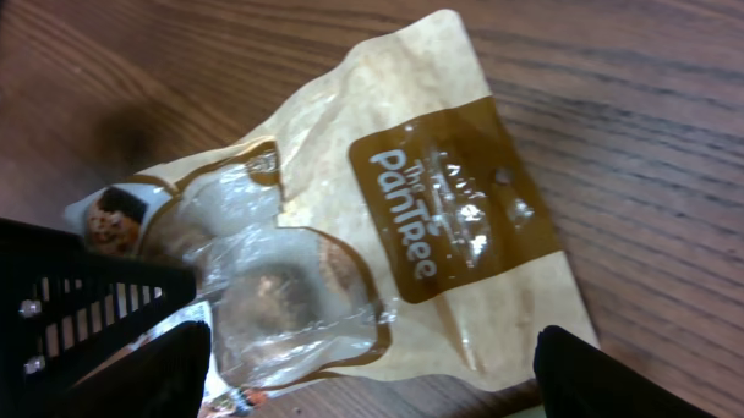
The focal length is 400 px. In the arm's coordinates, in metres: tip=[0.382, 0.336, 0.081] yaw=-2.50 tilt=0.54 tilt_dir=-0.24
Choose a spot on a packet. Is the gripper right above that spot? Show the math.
Packet: pixel (357, 225)
Going straight down, the gripper lands at: (439, 278)
Gap right in the image ≈ -0.036 m
Gap up in the image ≈ 0.022 m
Image right, in the arm's axes = (cos(yaw), sin(yaw)) = (cos(-2.50), sin(-2.50)) = (-0.801, -0.598)
Image up, in the arm's axes = (-sin(yaw), cos(yaw)) = (0.598, -0.801)
Move = gap right × image right + gap up × image up = -0.036 × (-0.801, -0.598) + 0.022 × (0.598, -0.801) = (0.042, 0.004) m
Target = tip + move = (0.382, 0.336) + (0.042, 0.004) = (0.424, 0.340) m
Length of the move = √(0.042² + 0.004²) = 0.042 m
Lined up (within 0.02 m)? 0.042 ≥ 0.02, so no
